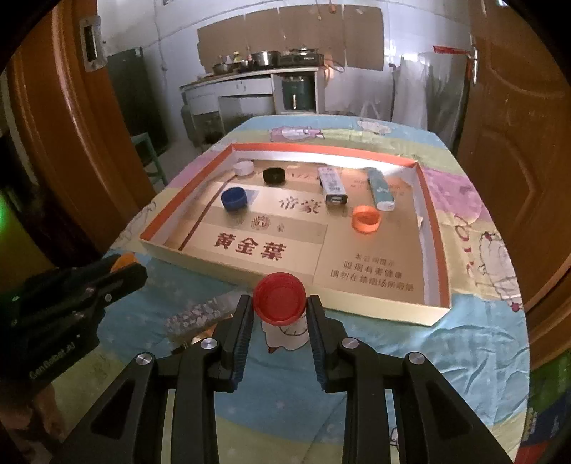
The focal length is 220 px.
Question: is there a red cap here
True or false?
Answer: true

Question: Depth of the shallow cardboard tray at 434,313 from the viewer? No need to be exact. If something is missing from the image, reply "can't see it".
Answer: Roughly 13 centimetres.

